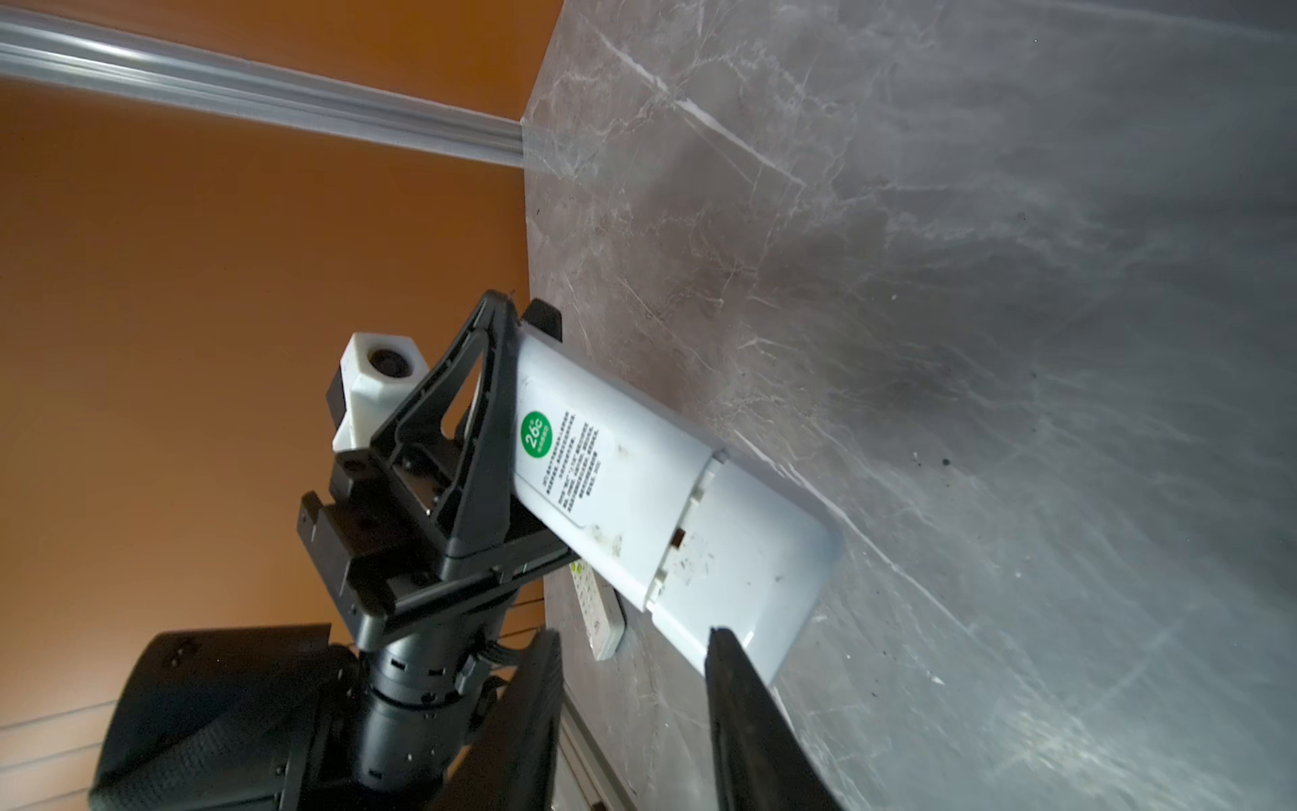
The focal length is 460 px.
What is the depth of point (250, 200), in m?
0.537
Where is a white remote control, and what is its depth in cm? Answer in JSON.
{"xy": [652, 492], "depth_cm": 13.0}
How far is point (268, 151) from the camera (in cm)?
54.7
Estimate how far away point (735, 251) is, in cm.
23.9
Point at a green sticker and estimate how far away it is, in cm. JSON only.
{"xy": [538, 434], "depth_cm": 15.5}
